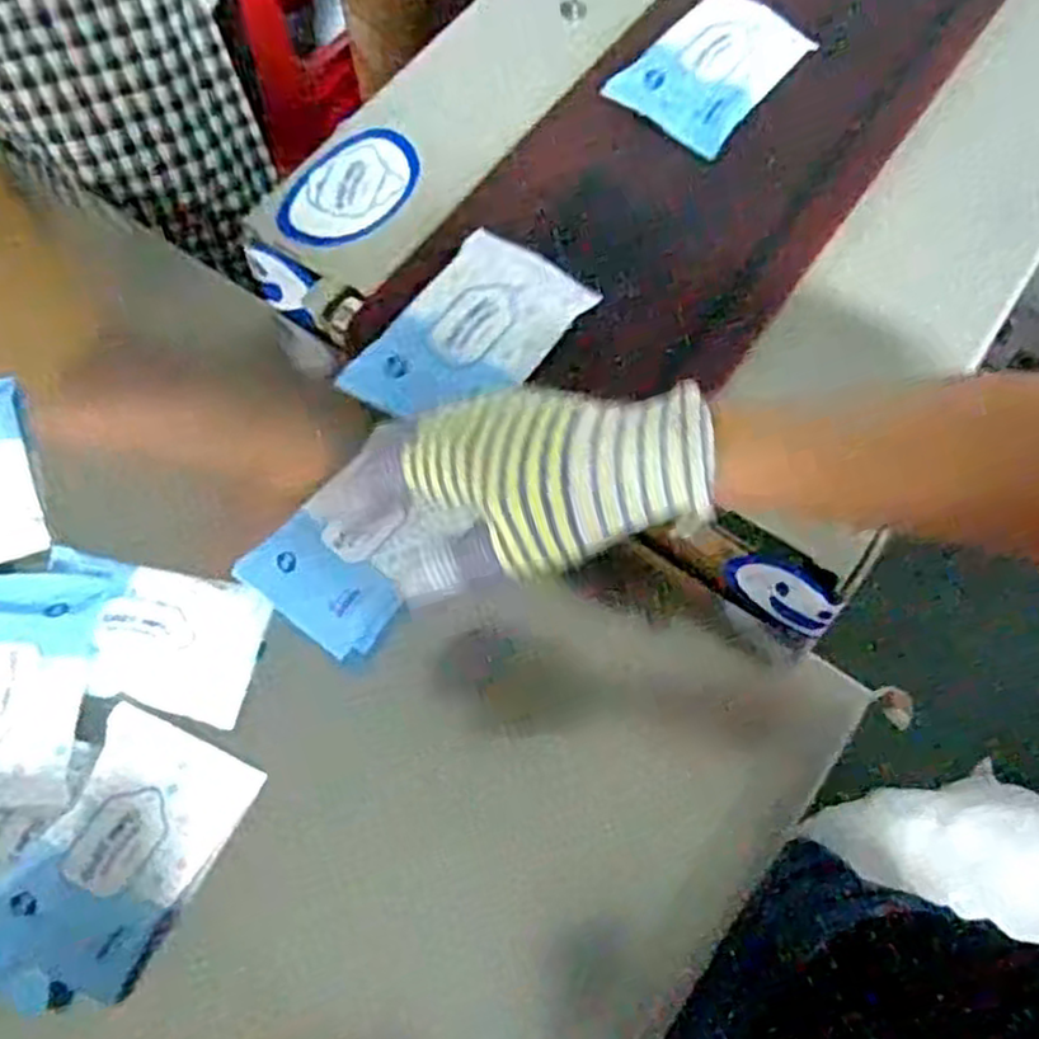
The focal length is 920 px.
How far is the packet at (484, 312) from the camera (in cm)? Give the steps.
Edge pixels: (546, 259), (394, 417)
True span ≈ 12.5 cm
Span in pixels = √((546 - 394)² + (417 - 259)²) = 219 px
Distance = focal length · true span / span in pixels = 920 · 12.5 / 219 = 52.5 cm
